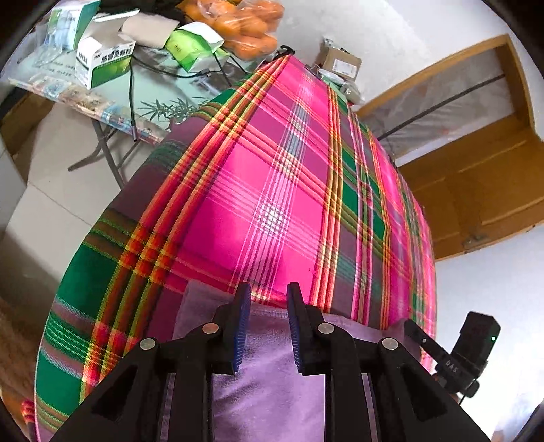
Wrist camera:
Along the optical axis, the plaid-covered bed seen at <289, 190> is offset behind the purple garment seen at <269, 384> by 2.7 inches.
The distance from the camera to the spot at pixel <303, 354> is 2.8 inches.
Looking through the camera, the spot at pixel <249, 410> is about 4.2 inches away.
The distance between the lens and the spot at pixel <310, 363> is 2.6 inches.
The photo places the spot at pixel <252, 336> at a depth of 4.9 inches.
